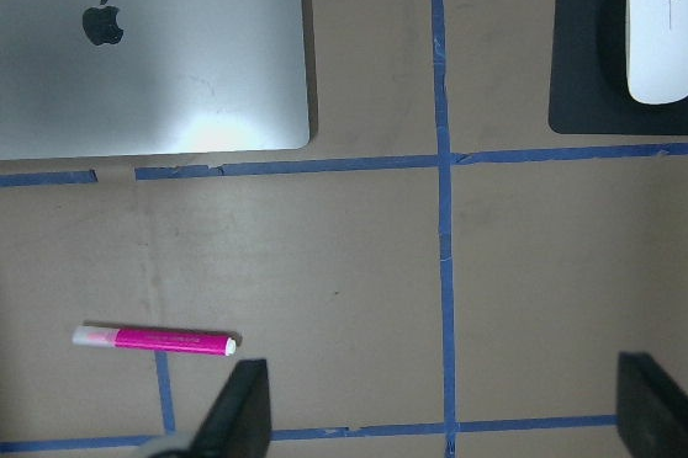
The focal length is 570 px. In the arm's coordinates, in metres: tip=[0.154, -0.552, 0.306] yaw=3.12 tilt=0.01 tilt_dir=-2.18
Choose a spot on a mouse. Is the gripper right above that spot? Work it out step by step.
Mouse: at (666, 28)
Going straight down, the gripper lands at: (410, 194)
Offset right in the picture ≈ 0.190 m
Offset up in the picture ≈ 0.125 m
Picture right, in the arm's axes = (cos(yaw), sin(yaw)) = (cos(3.12), sin(3.12)) = (-1.000, 0.022)
Picture up, in the arm's axes = (-sin(yaw), cos(yaw)) = (-0.022, -1.000)
Move = offset right * picture right + offset up * picture up = 0.190 * (-1.000, 0.022) + 0.125 * (-0.022, -1.000) = (-0.193, -0.121) m
Target = tip + move = (0.154, -0.552) + (-0.193, -0.121) = (-0.039, -0.673) m
Distance to move = sqrt((-0.193)^2 + (-0.121)^2) = 0.228 m
Lined up (within 0.02 m)? 0.228 >= 0.02, so no
